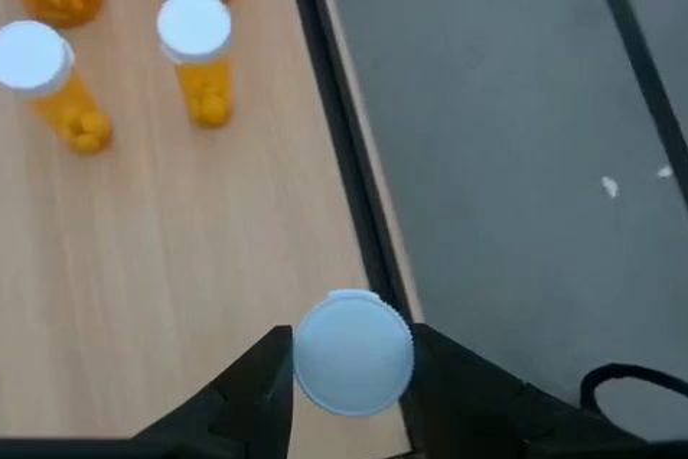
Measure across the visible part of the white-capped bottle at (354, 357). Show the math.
True size ~ 2.7 cm
Opposite edges: (354, 289), (354, 414)
Apparent size = 414 - 289 = 125 px
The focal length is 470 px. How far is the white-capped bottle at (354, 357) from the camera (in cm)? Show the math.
Distance = focal length * true size / apparent size = 470 * 2.7 / 125 = 10.2 cm
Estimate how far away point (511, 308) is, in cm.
113.6
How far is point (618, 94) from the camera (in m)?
1.283
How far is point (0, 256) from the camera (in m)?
0.203
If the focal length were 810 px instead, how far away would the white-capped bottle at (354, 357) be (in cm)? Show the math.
Distance = focal length * true size / apparent size = 810 * 2.7 / 125 = 17.5 cm
